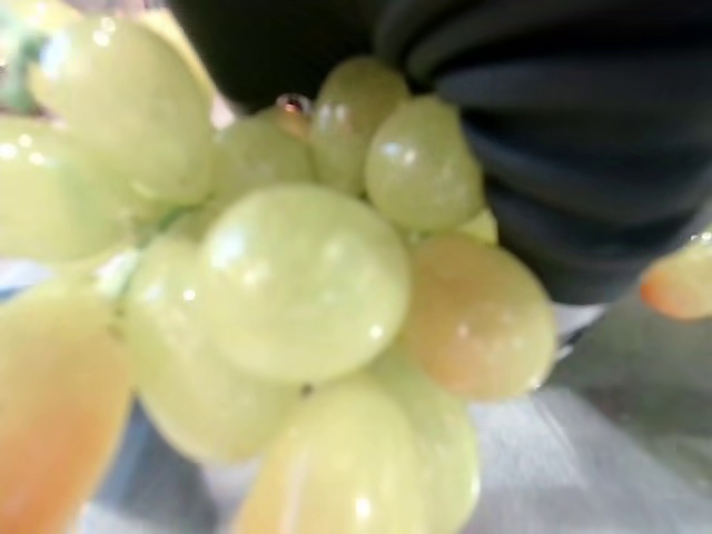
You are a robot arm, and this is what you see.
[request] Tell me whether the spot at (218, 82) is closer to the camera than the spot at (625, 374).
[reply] yep
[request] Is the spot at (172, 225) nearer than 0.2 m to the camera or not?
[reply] yep
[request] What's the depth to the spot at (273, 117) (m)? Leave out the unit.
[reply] 0.088
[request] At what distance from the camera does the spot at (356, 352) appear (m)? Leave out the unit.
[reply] 0.070
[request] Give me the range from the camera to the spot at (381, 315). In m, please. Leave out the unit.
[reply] 0.070
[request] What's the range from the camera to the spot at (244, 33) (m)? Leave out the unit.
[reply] 0.075
